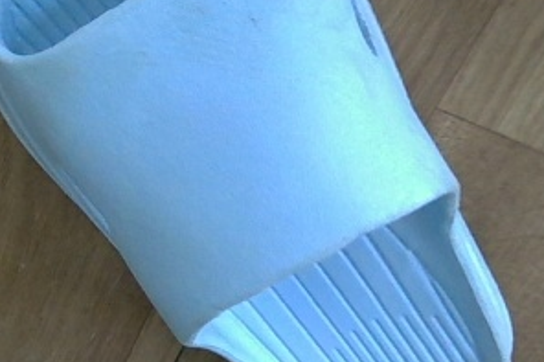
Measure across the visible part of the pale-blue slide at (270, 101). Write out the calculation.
Real size ≈ 9.1 cm
Edges: (73, 200), (387, 43)
Size in the image = √((387 − 73)² + (200 − 43)²) = 351 px
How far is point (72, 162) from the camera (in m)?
0.19
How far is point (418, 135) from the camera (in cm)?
17.8
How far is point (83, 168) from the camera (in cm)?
18.4
